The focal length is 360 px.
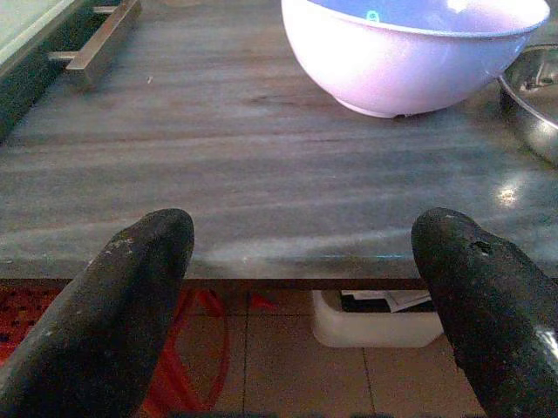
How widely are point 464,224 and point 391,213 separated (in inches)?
3.04

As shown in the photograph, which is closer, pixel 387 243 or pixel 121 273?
pixel 121 273

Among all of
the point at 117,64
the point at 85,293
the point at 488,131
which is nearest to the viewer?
the point at 85,293

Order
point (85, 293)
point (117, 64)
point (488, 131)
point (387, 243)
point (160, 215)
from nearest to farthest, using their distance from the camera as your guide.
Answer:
1. point (85, 293)
2. point (160, 215)
3. point (387, 243)
4. point (488, 131)
5. point (117, 64)

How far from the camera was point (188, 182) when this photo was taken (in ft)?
0.562

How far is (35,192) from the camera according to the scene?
0.163m

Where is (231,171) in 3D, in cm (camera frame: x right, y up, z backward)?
(-2.6, 2.0, -17.8)

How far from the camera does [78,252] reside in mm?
144

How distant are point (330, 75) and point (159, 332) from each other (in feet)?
0.511

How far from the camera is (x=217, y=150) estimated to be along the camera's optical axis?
0.617ft

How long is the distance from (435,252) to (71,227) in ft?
0.475

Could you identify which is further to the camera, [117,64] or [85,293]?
[117,64]

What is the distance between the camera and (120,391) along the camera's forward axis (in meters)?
0.061

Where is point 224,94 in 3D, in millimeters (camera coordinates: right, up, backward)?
(-38, 74, -225)

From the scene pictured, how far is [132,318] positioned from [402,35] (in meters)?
0.146

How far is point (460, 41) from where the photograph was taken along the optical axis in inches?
5.71

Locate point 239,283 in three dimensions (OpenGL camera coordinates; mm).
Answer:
(-19, -31, -151)

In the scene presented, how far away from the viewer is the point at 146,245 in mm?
74

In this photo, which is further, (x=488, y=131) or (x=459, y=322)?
(x=488, y=131)

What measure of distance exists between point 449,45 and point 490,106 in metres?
0.103

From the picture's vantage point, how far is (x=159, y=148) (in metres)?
0.187

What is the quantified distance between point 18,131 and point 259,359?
71.1 centimetres

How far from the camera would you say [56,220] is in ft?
0.504
